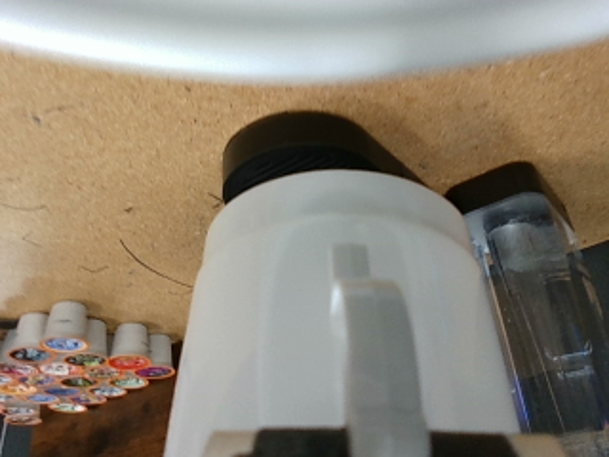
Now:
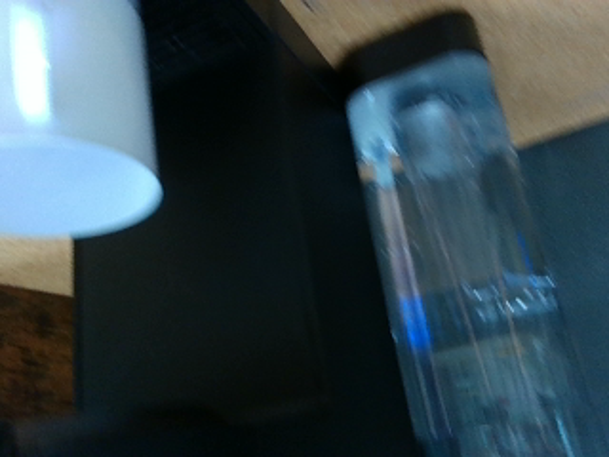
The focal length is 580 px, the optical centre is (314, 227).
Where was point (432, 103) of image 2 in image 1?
[512, 225]
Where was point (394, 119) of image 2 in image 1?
[488, 234]
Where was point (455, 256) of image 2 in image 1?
[532, 324]
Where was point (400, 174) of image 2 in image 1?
[492, 267]
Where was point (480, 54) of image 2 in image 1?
[542, 193]
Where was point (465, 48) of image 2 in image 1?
[531, 190]
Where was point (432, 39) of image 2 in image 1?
[509, 185]
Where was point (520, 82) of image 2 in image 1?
[583, 201]
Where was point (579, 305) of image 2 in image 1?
out of view
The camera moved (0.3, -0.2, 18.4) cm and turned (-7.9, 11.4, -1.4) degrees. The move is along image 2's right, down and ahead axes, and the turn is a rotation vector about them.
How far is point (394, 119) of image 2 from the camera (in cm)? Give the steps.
Match in image 1: (488, 234)
Lens distortion: small
With the camera's turn undone = (488, 234) rotated by (7.9, -11.4, 1.4) degrees = (369, 157)
Disparity in y = 157 - 119 = 38 px
Pixels from centre = 157 - 227 = -70 px
Depth = (focal length × move down - pixels from centre × move ahead) / disparity = (580 × (-0.2) - (-70) × 18.4) / 38 = (-116 - (-1288)) / 38 = 1172 / 38 = 30.8 cm
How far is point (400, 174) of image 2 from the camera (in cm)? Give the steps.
Match in image 1: (492, 267)
Lens distortion: small
With the camera's turn undone = (492, 267) rotated by (7.9, -11.4, 1.4) degrees = (371, 189)
Disparity in x = 371 - 400 = -29 px
Pixels from centre = 371 - 314 = 57 px
Depth = (focal length × move right - pixels from centre × move ahead) / disparity = (580 × 0.3 - 57 × 18.4) / (-29) = (174 - 1048.8) / (-29) = -874.8 / (-29) = 30.2 cm
